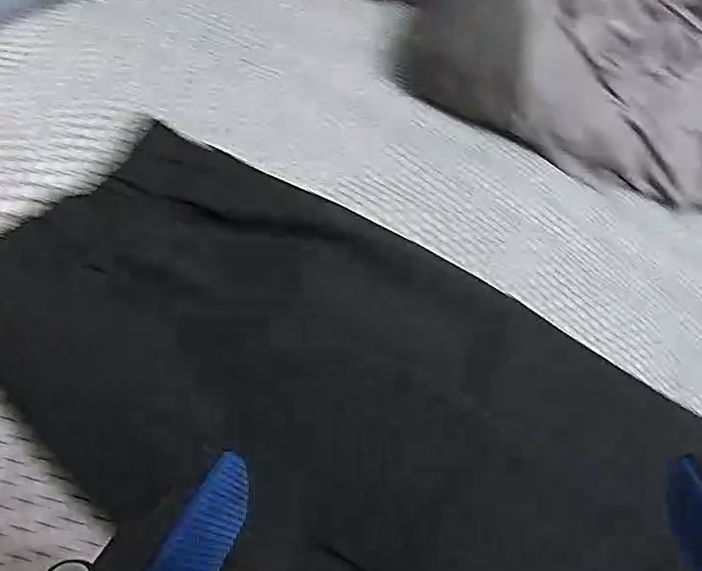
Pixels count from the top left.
Going straight from the spot at pixel (494, 473) to the black pants at (377, 379) covers 6.8 cm.
From the spot at pixel (560, 158) to the spot at pixel (218, 351) it is 36.3 cm.
From the viewpoint of this photo, the black pants at (377, 379) is 27.3 cm away.
The spot at pixel (652, 118) lies at a distance from the spot at pixel (619, 109) of about 5.1 cm.
For the spot at pixel (218, 351) versus the spot at pixel (570, 105), closer to the camera is the spot at pixel (218, 351).
